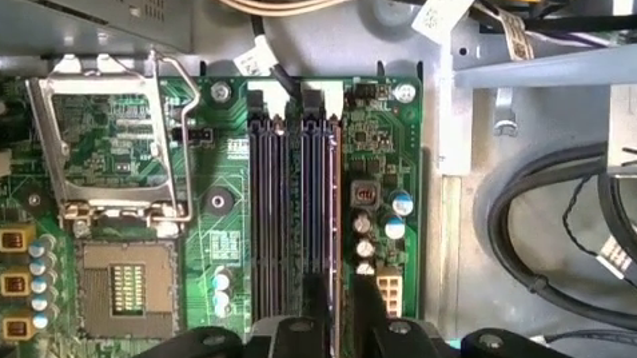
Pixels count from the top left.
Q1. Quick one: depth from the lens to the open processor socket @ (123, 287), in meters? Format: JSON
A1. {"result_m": 0.216}

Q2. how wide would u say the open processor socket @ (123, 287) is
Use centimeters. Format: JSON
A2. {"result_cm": 3.9}

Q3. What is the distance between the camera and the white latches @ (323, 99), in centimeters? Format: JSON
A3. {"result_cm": 19.2}

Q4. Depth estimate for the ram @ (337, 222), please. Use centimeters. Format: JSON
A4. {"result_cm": 19.3}

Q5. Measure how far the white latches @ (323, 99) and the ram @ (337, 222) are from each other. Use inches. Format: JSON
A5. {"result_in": 1.8}

